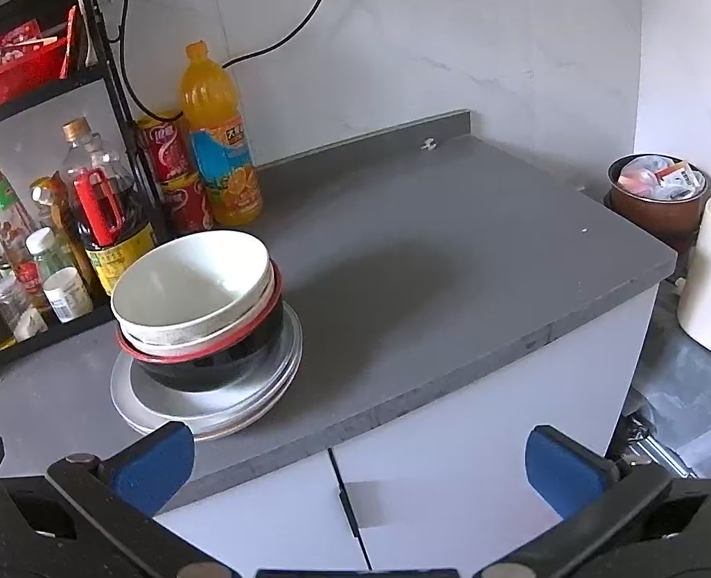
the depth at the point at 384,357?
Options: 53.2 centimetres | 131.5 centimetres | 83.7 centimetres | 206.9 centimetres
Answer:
53.2 centimetres
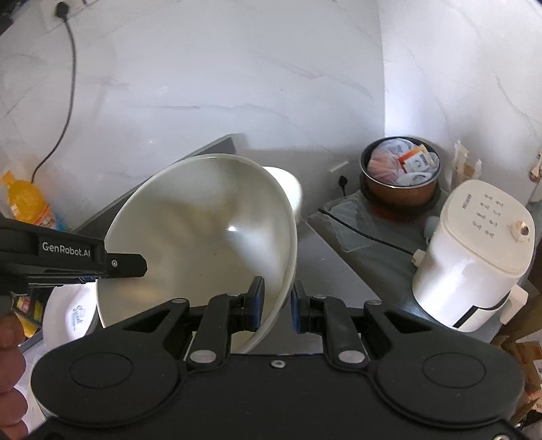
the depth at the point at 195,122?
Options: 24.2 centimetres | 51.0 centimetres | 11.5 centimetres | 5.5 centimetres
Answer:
51.0 centimetres
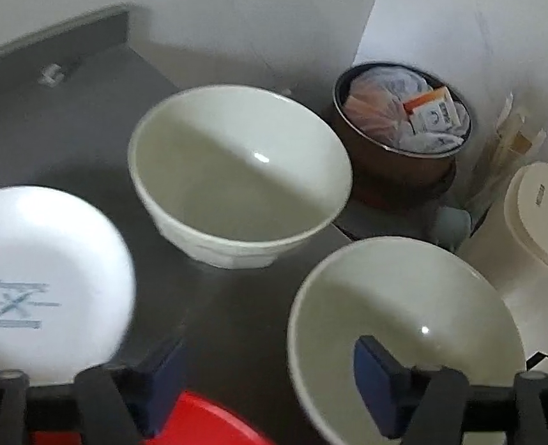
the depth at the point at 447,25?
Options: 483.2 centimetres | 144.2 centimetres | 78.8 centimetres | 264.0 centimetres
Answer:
78.8 centimetres
